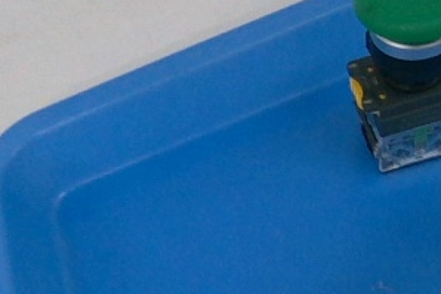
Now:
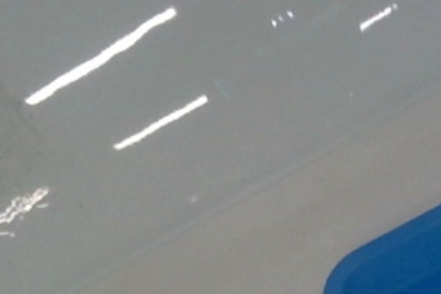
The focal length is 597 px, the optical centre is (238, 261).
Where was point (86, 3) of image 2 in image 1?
out of view
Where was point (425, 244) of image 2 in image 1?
[136, 115]
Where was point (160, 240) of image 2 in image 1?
out of view
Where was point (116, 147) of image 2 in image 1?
out of view
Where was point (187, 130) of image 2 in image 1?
out of view
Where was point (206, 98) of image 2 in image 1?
out of view
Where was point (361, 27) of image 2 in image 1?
out of view
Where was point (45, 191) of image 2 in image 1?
out of view
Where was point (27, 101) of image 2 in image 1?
out of view
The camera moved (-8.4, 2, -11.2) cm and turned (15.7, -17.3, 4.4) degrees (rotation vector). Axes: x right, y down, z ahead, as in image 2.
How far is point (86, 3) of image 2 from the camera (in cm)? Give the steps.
In image 1: out of view, so can't triangulate
Depth by eye ≈ 50.3 cm
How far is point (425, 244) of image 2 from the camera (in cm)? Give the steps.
In image 1: (136, 115)
Lens distortion: small
With the camera's turn undone = (136, 115) rotated by (-15.7, 17.3, -4.4) degrees = (315, 284)
Shift in x = 315 − 425 = -110 px
Pixels from centre = 315 − 238 = 77 px
Depth = (focal length × move right − pixels from centre × move ahead) / shift = (597 × (-8.4) − 77 × (-11.2)) / (-110) = (-5014.8 − (-862.4)) / (-110) = -4152.4 / (-110) = 37.7 cm
